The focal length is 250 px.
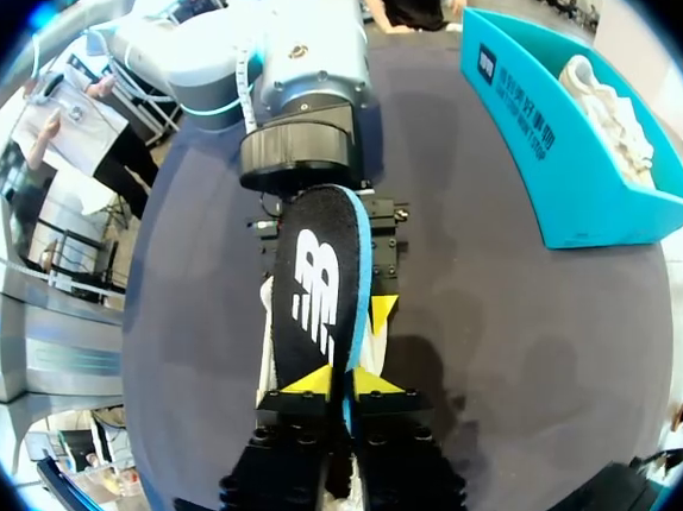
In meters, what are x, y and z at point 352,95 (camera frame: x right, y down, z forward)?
(0.009, -0.130, 0.173)

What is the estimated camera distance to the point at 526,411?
161mm

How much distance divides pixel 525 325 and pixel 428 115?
0.296 meters

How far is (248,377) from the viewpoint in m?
0.237

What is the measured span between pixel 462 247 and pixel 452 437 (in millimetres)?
191

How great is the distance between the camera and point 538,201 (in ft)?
0.702

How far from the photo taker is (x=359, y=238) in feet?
0.337

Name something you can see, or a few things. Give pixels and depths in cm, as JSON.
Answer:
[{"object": "insole", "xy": [315, 279], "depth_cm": 11.6}]

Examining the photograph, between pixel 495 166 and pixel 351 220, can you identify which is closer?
pixel 351 220

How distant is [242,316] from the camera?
0.862 ft

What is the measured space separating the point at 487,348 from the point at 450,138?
25.8cm

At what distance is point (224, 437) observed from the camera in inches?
8.52

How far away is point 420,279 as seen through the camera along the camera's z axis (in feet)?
0.765

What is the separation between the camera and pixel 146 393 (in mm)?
259

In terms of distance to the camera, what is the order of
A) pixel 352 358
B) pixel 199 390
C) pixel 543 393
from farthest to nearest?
pixel 199 390 → pixel 543 393 → pixel 352 358

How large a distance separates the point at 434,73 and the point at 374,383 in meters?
0.483

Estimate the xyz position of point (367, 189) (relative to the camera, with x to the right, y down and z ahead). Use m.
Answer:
(0.018, -0.048, 0.177)

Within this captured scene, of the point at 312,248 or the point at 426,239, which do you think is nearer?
the point at 312,248
